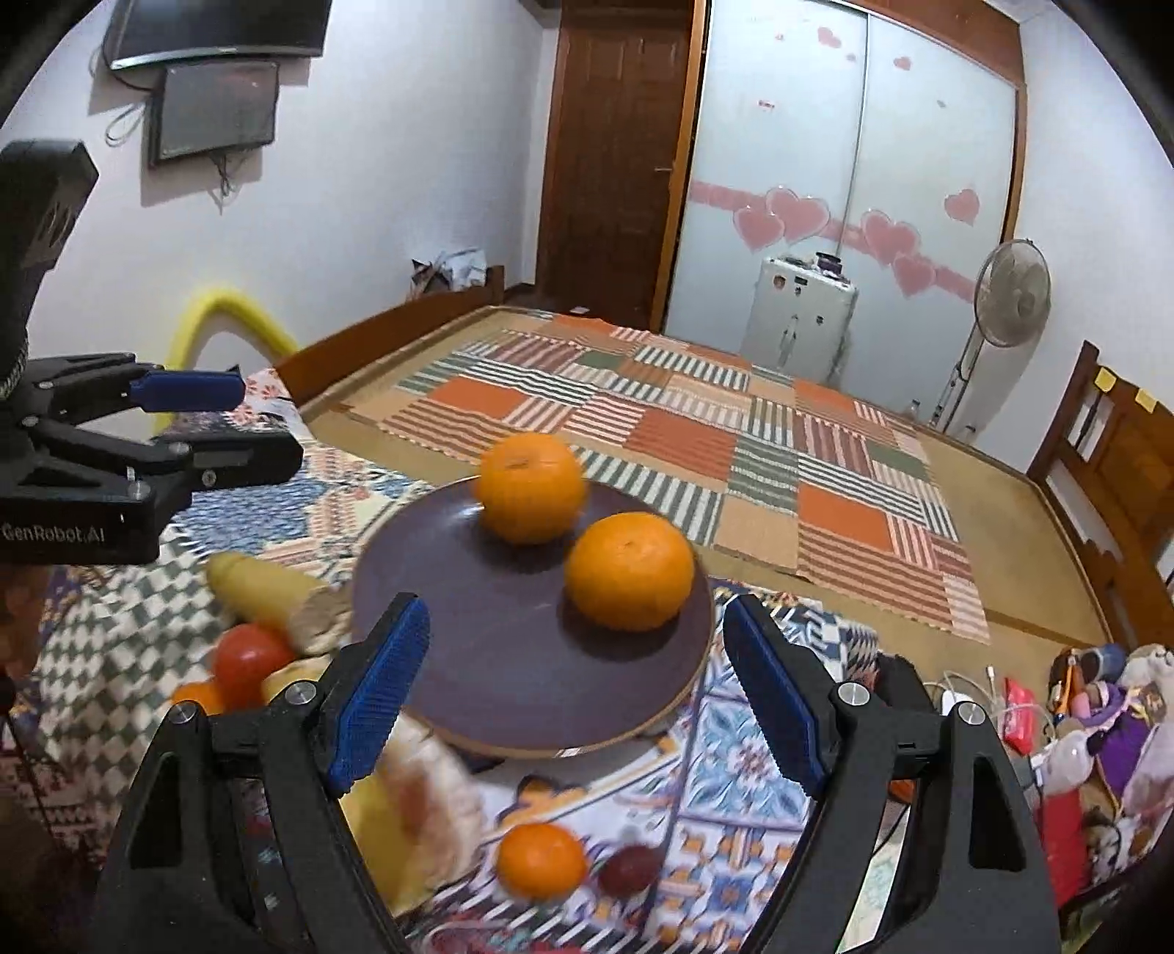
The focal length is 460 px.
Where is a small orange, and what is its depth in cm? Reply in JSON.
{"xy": [629, 571], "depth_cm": 20.8}
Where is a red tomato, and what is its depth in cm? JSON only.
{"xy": [246, 654], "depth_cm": 15.0}
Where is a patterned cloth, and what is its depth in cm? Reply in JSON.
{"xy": [800, 478], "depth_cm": 72.6}
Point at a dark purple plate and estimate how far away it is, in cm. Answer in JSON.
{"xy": [515, 674], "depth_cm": 20.5}
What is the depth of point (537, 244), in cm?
256.0
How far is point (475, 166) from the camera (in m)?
1.832
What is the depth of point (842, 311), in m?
1.303
